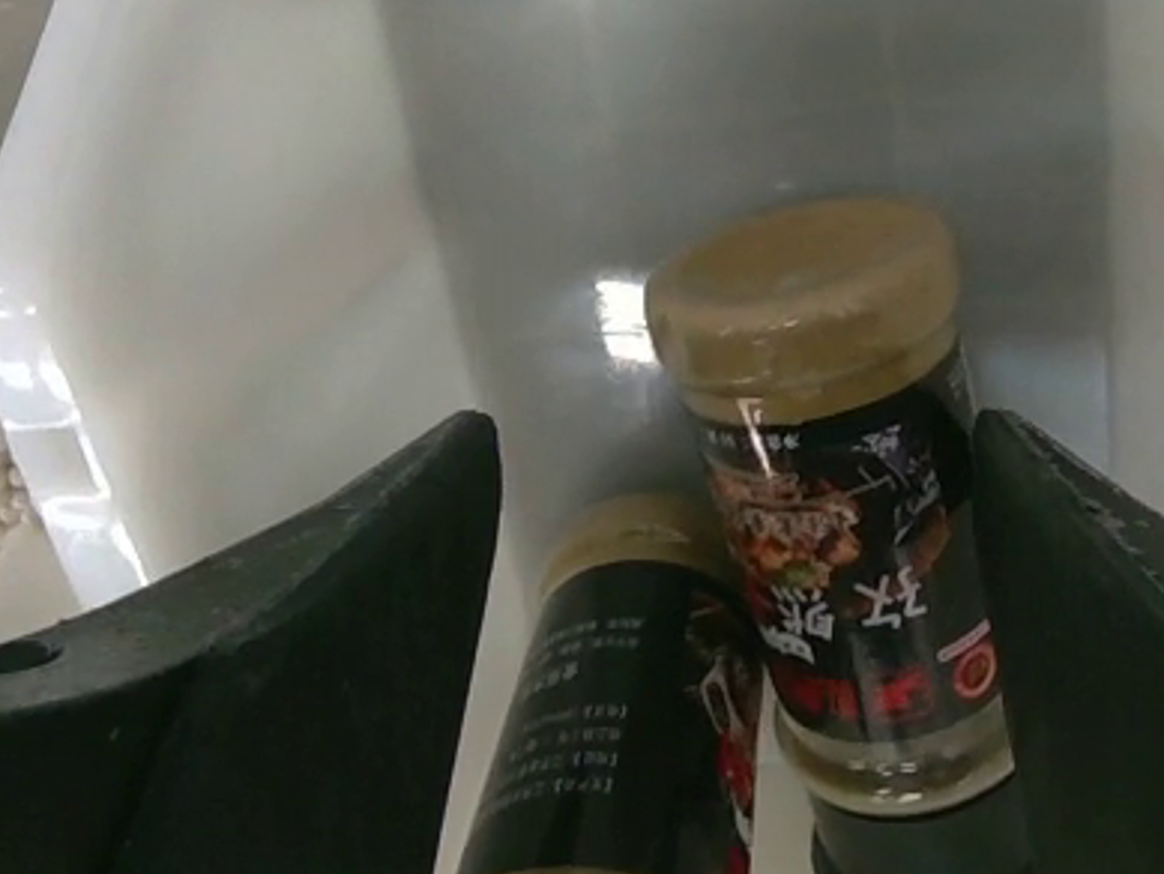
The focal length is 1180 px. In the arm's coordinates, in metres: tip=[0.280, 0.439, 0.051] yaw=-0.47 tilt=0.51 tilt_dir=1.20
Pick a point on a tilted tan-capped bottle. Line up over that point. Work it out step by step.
Tilted tan-capped bottle: pixel (827, 423)
Spot straight below the gripper: (733, 441)
Error right in the image ≈ 0.012 m
Error up in the image ≈ 0.007 m
Image right, in the arm's axes = (cos(yaw), sin(yaw)) = (cos(-0.47), sin(-0.47)) = (0.892, -0.453)
Image up, in the arm's axes = (-sin(yaw), cos(yaw)) = (0.453, 0.892)
Move = error right · image right + error up · image up = 0.012 · (0.892, -0.453) + 0.007 · (0.453, 0.892) = (0.014, 0.001) m
New position = tip + move = (0.280, 0.439) + (0.014, 0.001) = (0.294, 0.440) m
Length of the move = √(0.014² + 0.001²) = 0.014 m
Lined up already (within 0.02 m)? 0.014 < 0.02, so yes
